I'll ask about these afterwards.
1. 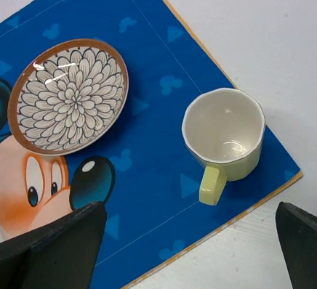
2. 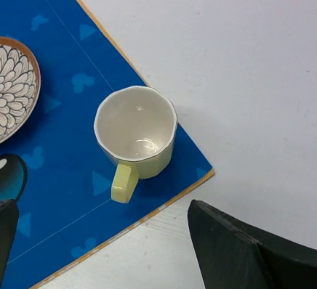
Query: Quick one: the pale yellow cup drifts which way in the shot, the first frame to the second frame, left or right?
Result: left
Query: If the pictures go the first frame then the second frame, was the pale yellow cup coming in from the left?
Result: no
